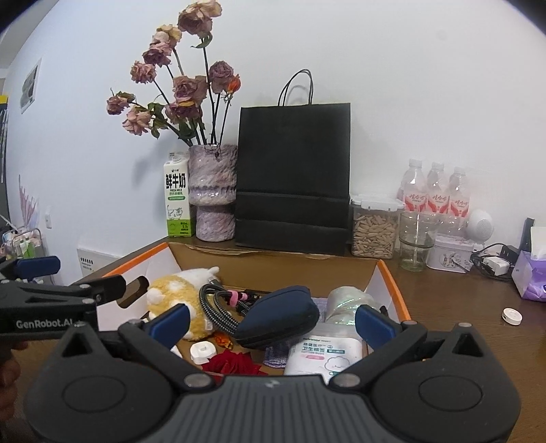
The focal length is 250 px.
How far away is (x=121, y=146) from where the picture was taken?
0.767 m

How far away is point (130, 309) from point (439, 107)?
0.751 m

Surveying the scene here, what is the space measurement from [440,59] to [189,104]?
0.633 meters

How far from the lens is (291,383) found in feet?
0.174

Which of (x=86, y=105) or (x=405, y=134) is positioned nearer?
(x=405, y=134)

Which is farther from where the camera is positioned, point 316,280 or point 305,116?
point 305,116

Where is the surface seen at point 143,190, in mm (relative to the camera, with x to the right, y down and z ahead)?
(-455, -195, 791)

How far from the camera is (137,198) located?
81.0 cm

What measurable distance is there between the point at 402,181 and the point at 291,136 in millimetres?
282

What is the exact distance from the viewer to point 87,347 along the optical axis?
2.39 inches

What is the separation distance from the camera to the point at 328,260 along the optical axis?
34.1 centimetres

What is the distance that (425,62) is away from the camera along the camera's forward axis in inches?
16.84

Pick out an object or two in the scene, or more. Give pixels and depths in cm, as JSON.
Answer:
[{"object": "brown counter", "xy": [454, 307], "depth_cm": 32.3}, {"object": "black paper bag", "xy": [293, 177], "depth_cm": 52.4}]

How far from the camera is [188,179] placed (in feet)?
1.997

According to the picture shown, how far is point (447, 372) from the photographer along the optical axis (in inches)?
1.92

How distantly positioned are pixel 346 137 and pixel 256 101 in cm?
28.5

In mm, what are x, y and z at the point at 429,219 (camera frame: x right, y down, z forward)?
(345, -59, 485)

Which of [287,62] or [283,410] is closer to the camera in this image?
[283,410]
